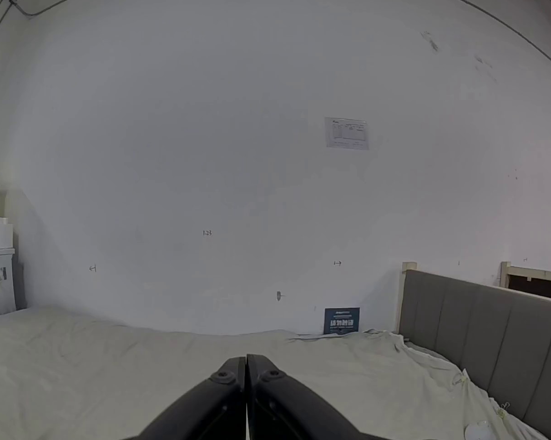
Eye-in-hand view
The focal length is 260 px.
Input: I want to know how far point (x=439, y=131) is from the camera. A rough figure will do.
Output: I'd estimate 128 cm.
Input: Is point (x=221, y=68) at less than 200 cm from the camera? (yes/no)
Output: Yes
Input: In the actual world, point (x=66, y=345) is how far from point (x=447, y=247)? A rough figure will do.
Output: Approximately 186 cm.
